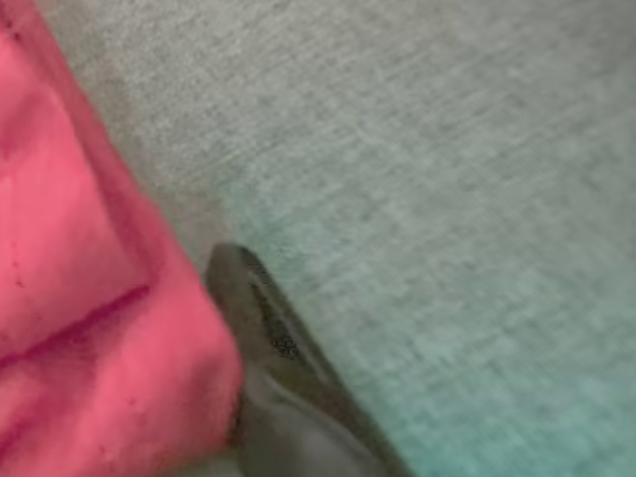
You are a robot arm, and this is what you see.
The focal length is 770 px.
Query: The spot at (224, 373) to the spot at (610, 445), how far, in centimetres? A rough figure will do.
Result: 4 cm
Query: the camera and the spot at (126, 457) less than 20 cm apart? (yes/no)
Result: Yes
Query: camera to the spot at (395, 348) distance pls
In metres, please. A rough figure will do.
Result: 0.09 m
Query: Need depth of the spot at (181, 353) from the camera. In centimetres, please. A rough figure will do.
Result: 9 cm
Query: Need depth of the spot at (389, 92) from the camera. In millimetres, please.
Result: 113 mm
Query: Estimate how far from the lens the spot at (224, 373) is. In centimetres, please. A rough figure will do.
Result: 9 cm
